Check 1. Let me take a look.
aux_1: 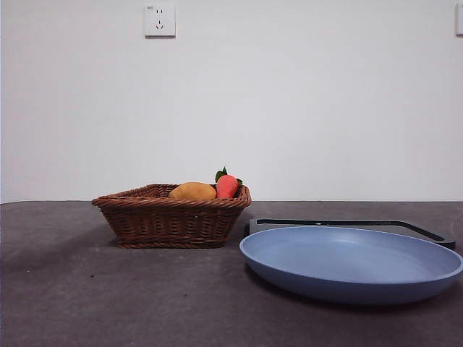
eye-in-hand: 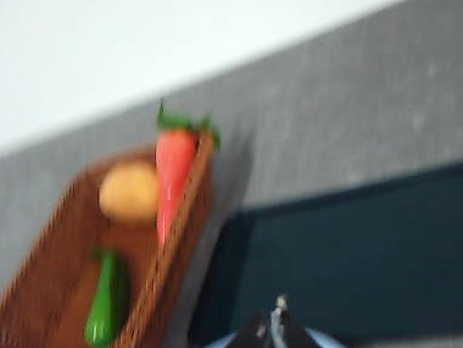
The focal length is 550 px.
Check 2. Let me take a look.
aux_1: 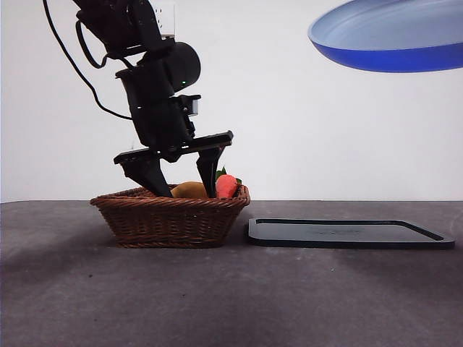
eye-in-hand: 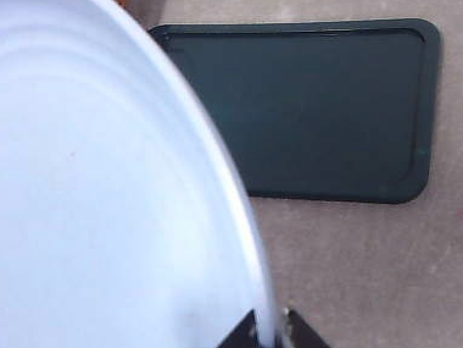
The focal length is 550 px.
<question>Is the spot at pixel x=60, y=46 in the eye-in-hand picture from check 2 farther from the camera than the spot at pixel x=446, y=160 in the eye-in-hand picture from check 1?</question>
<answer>no</answer>
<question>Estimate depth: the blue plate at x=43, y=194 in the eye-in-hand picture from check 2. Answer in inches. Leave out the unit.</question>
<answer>7</answer>
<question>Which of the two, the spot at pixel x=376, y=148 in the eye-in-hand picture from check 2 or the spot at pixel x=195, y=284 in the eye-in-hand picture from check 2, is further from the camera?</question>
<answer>spot at pixel x=376, y=148 in the eye-in-hand picture from check 2</answer>
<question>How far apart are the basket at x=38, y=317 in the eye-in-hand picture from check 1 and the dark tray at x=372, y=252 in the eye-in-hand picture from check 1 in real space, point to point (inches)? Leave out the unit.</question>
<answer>12</answer>
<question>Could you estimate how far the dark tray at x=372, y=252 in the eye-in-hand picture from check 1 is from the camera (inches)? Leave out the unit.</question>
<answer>16</answer>
